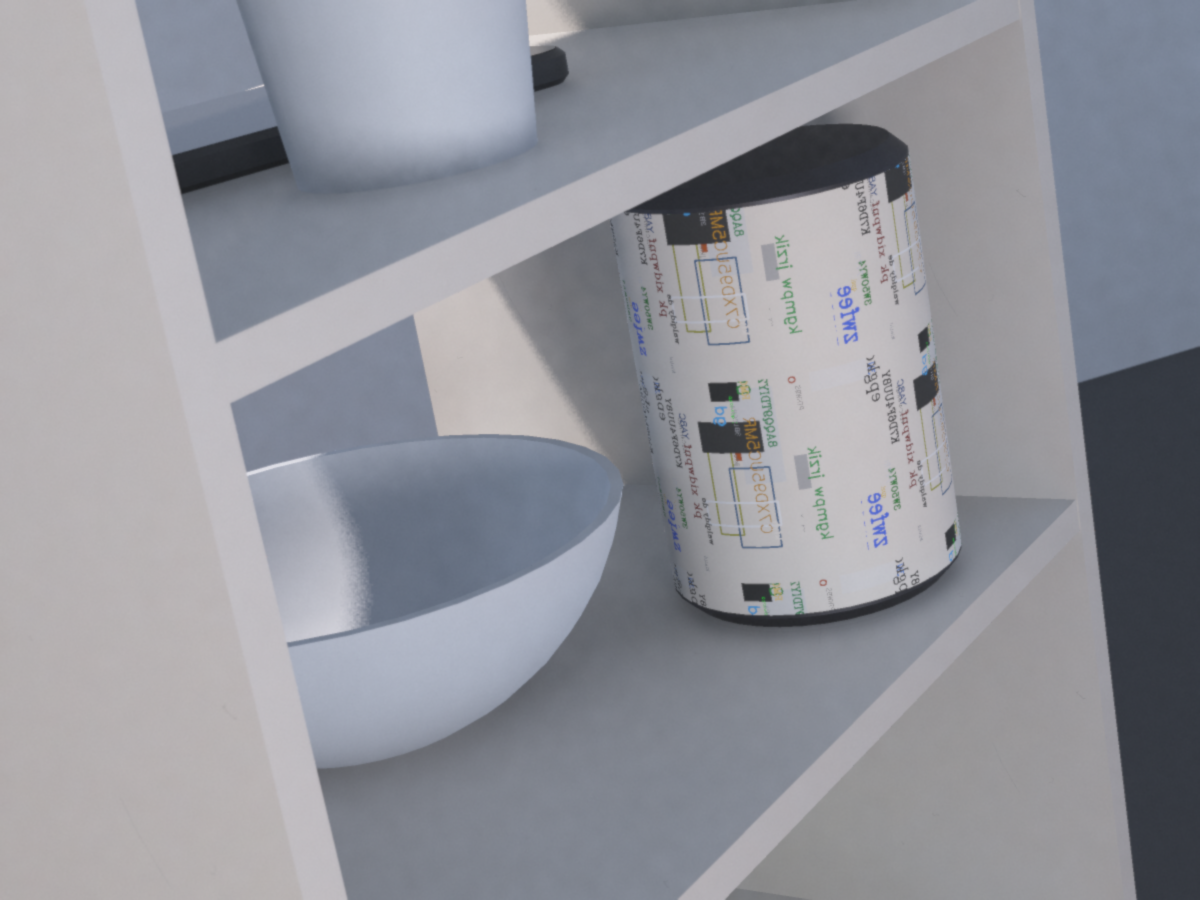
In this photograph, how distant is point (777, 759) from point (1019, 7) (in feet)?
0.665

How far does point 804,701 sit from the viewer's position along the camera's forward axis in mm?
480

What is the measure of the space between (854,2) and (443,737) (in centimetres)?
21.6

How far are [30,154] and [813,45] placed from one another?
0.775ft

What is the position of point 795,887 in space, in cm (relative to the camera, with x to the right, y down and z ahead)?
(6.1, 13.6, 66.9)

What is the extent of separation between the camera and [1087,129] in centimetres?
429.7

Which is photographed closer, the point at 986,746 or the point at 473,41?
the point at 473,41

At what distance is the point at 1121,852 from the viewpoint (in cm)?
60.3

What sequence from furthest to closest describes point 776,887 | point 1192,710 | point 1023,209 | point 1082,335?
point 1082,335, point 1192,710, point 776,887, point 1023,209

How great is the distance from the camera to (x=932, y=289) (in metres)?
0.572

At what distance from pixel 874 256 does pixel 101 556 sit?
236mm

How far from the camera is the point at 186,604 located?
308mm

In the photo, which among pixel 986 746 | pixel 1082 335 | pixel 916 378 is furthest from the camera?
pixel 1082 335

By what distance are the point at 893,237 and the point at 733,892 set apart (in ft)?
0.860

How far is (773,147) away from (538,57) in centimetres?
6.7

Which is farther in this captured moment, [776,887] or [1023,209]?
[776,887]

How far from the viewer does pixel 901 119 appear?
0.559 metres

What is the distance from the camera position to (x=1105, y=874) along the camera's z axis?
1.987ft

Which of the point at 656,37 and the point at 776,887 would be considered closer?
the point at 656,37

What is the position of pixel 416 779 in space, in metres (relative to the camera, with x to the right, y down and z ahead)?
(-0.041, 0.073, 0.477)

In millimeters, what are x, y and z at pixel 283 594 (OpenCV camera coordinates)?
(-82, 38, 558)

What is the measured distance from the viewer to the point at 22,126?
0.292 m

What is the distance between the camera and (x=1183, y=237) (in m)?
4.439
